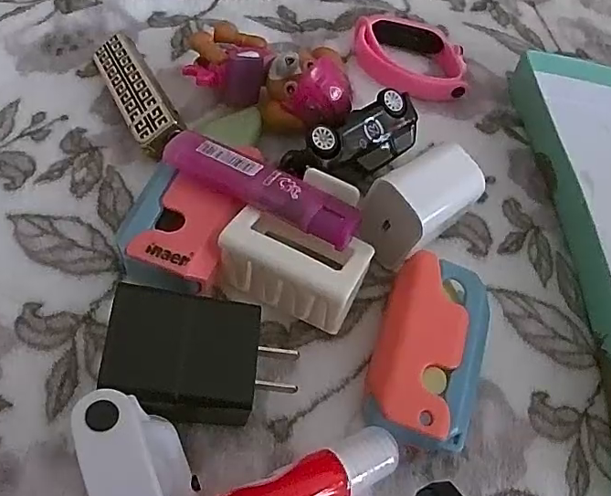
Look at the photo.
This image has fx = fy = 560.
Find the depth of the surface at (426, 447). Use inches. The distance from the camera to the surface at (426, 447) is 7.4 inches.
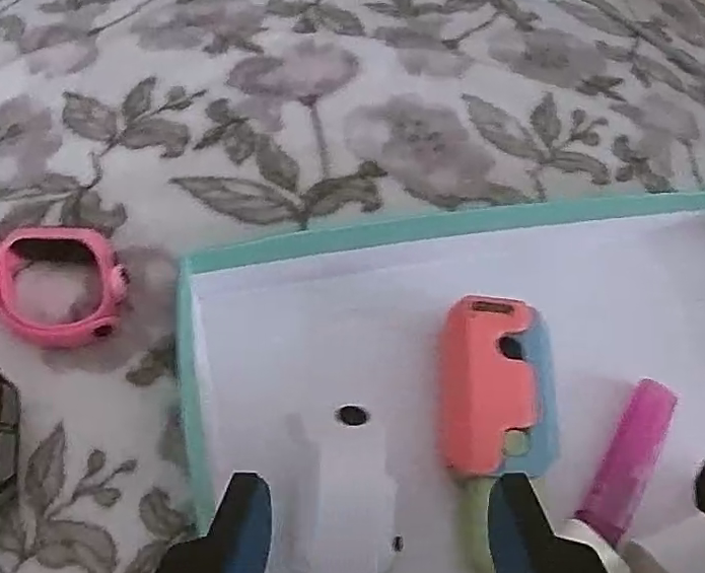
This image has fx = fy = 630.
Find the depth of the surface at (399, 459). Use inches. The distance from the camera to the surface at (399, 459) is 8.6 inches.
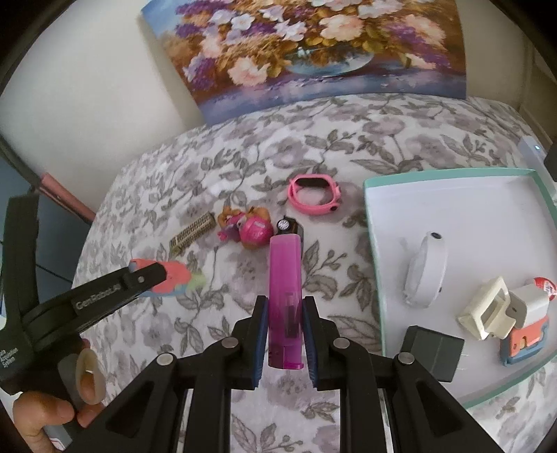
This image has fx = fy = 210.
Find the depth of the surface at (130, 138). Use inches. The distance from the camera to the surface at (130, 138) is 21.3 inches.
